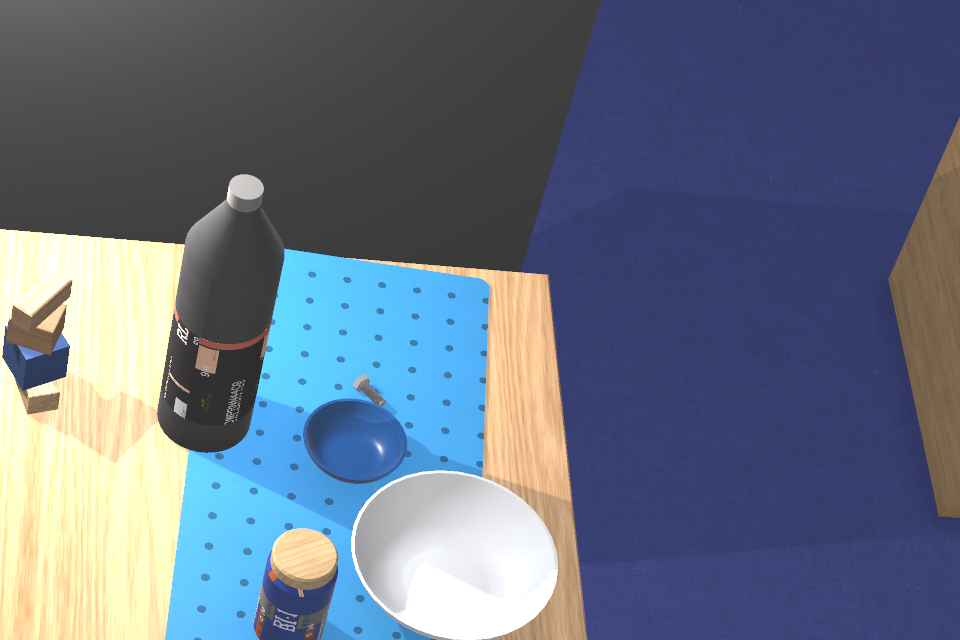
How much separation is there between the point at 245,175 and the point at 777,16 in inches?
79.17

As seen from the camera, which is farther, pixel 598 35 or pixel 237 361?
pixel 598 35

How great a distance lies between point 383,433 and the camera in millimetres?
2674

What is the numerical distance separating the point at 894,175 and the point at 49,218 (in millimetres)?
1574

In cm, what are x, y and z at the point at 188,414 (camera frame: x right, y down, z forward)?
(-26.7, 8.6, 260.0)

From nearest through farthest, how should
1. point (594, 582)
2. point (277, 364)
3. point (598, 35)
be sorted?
point (277, 364)
point (594, 582)
point (598, 35)

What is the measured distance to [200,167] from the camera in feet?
9.588

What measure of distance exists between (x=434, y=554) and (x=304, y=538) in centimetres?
19.0

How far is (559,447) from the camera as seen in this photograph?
2.726m

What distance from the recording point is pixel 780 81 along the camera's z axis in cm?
422.0

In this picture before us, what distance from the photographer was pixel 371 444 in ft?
8.777

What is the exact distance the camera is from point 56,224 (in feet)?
9.753

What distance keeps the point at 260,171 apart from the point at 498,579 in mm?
570

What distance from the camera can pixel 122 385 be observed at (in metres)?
2.674

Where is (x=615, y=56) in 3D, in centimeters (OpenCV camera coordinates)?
(20.0, -38.8, 418.7)

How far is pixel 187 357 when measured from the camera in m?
2.550

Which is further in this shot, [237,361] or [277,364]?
[277,364]
